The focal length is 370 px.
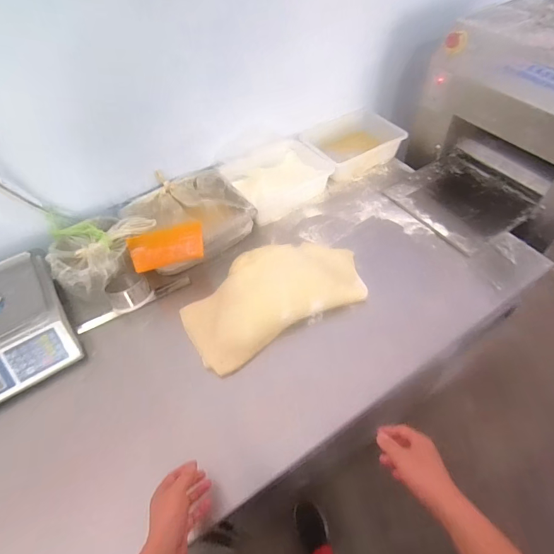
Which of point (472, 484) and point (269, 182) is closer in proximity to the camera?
point (269, 182)

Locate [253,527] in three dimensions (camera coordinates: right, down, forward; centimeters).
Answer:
(-8.1, 87.8, 133.9)

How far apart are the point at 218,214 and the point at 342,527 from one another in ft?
3.848

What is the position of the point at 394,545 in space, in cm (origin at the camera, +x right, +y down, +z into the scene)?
(39.6, 90.4, 128.2)

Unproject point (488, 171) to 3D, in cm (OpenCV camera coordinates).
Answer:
(70.3, -35.2, 119.1)

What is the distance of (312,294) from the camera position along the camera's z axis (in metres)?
0.908

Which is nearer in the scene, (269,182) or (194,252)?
(194,252)

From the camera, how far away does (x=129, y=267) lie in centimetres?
94.7

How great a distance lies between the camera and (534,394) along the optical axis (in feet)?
4.921

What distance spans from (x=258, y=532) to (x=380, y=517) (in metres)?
0.431

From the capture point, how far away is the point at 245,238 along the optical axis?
110.3 cm

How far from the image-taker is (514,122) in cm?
102.5

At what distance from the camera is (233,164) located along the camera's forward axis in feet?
3.880

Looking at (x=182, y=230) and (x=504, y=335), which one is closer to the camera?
(x=182, y=230)

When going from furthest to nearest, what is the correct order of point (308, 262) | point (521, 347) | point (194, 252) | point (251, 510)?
point (521, 347) > point (251, 510) > point (194, 252) > point (308, 262)

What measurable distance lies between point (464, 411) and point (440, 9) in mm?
1745

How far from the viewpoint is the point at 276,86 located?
1.382 m

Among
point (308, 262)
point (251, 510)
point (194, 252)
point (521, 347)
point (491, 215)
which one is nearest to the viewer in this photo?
point (308, 262)

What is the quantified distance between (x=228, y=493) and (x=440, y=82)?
1.712 metres

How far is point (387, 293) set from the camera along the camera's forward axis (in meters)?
1.091

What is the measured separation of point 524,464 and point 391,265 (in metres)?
1.043

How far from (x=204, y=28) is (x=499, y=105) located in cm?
99.9

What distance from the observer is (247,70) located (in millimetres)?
1323
